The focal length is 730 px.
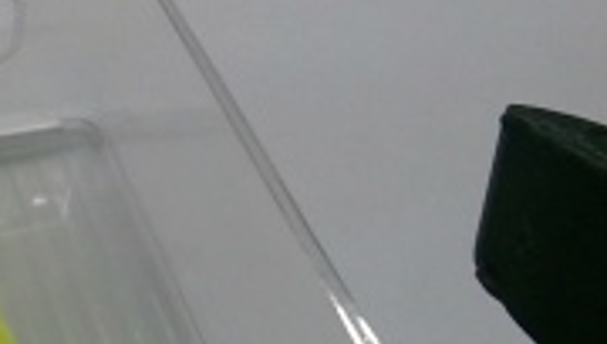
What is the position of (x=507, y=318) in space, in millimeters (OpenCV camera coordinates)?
(71, 53, 282)

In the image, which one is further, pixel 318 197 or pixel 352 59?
pixel 352 59

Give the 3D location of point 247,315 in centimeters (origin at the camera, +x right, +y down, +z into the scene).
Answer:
(-1.9, 4.7, 23.9)

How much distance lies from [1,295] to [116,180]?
0.202 ft

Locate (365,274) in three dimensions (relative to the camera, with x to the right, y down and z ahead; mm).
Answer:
(21, 37, 270)

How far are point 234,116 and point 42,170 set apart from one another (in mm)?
91

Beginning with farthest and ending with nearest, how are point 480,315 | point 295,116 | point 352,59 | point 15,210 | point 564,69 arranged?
point 564,69
point 352,59
point 295,116
point 480,315
point 15,210

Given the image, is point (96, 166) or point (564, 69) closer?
point (96, 166)

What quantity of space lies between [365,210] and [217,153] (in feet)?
0.199

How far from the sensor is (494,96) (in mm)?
368

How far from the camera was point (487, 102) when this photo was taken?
1.189 feet

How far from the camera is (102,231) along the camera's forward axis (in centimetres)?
23.6

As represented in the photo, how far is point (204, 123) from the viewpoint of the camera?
0.945ft

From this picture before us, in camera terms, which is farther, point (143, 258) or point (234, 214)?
point (234, 214)

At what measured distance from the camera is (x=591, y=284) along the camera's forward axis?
0.089 metres

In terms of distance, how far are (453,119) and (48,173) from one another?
185 millimetres

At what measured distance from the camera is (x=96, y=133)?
0.862ft

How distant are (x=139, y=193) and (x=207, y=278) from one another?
0.039 meters

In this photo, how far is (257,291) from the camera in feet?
0.810

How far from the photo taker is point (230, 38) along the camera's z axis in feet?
1.077

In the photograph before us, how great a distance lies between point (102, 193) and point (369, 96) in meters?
0.138

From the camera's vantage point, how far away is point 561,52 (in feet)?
1.358

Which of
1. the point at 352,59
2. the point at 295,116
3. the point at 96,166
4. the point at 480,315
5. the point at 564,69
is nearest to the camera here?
the point at 96,166
